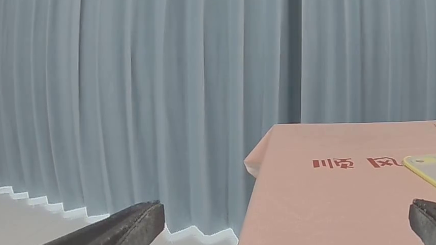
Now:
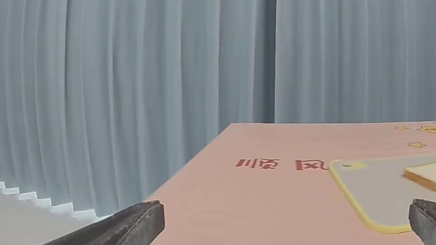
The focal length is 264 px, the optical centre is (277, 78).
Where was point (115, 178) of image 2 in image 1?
[133, 182]
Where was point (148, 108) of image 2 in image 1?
[168, 110]
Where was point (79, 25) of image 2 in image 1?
[93, 25]
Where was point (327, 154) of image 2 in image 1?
[392, 152]
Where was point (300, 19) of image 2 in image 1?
[324, 19]
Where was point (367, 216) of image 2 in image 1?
out of view
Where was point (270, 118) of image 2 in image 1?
[297, 119]
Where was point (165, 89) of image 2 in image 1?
[186, 91]
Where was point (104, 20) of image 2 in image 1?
[121, 20]
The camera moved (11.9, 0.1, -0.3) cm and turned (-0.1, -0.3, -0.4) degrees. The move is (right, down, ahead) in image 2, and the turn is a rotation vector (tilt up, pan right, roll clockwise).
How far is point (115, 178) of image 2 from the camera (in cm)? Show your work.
In image 1: (133, 182)
Lens distortion: too large to triangulate
Estimated depth ≈ 127.8 cm
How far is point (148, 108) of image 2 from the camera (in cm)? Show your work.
In image 1: (168, 110)
Lens distortion: too large to triangulate
Estimated depth ≈ 125.7 cm
